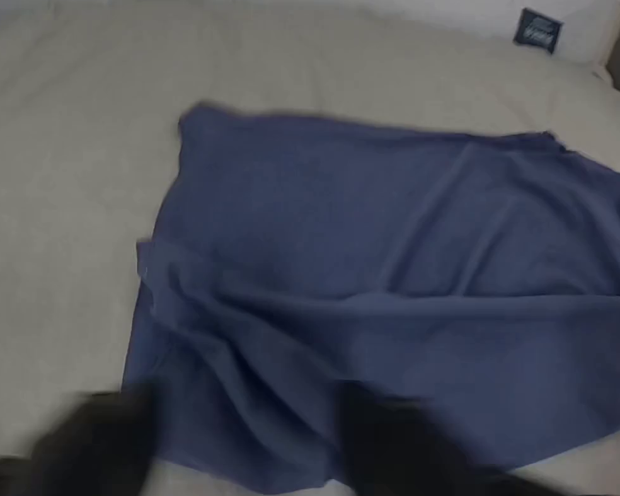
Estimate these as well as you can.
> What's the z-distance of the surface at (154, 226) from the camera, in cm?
27.3 cm
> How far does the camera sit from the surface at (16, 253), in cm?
23.8 cm
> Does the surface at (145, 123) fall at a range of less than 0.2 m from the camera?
no
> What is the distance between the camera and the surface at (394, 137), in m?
0.380 m
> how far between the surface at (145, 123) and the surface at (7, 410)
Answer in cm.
31.9 cm
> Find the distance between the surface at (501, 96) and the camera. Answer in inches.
20.0 in
